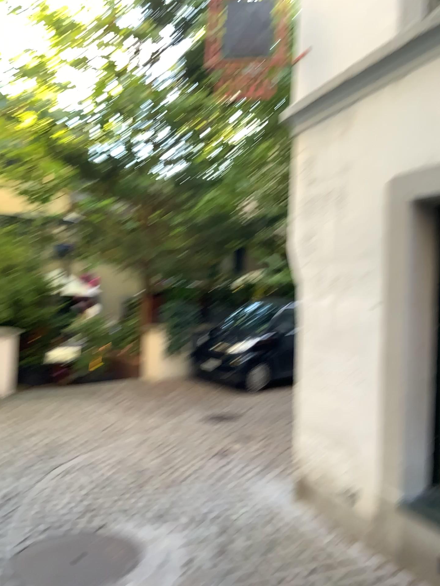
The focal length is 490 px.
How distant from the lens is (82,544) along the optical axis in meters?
2.92

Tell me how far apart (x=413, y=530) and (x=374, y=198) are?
72.4 inches

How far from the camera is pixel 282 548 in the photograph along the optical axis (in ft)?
9.19

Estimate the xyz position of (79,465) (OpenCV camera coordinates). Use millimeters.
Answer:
(-1208, 1489, 4260)

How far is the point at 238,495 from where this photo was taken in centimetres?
361

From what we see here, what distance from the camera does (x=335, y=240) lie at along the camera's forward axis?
333 cm

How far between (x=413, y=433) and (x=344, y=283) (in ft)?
3.34

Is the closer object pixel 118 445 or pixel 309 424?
pixel 309 424

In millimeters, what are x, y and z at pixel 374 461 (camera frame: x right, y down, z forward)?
(903, 983, 2891)

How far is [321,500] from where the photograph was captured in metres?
3.39

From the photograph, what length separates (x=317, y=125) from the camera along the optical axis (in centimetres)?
356

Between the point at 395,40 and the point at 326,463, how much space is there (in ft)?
8.69

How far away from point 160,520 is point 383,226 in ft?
7.62

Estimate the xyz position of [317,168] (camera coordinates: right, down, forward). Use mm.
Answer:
(704, -902, 3561)

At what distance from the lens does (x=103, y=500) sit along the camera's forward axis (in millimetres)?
3548

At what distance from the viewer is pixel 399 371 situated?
2695 millimetres

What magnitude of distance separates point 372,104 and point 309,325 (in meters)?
1.52

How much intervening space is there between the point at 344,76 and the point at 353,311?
4.97 ft

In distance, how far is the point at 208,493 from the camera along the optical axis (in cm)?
366
